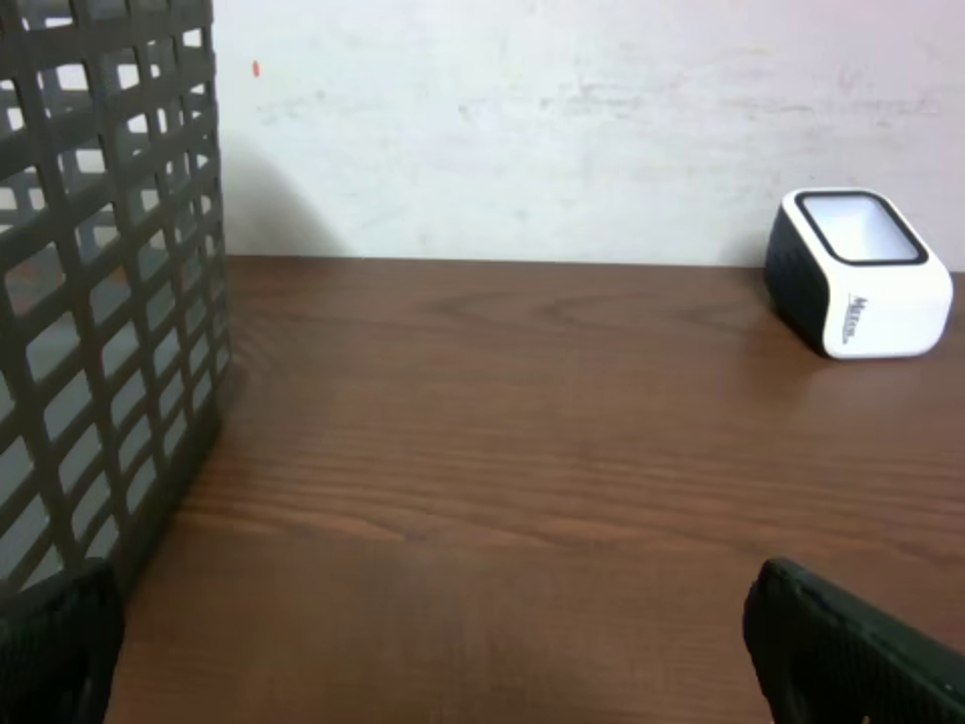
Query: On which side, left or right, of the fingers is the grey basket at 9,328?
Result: Left for the grey basket at 9,328.
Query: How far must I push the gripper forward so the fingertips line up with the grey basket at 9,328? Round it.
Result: Estimated 4 inches.
